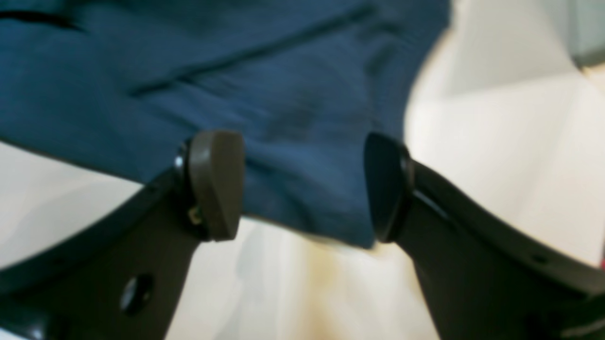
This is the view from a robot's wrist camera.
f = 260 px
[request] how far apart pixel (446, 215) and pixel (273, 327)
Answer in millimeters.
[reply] approx. 150mm
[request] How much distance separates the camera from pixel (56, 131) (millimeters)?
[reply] approx. 151mm
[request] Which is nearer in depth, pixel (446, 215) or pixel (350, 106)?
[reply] pixel (446, 215)
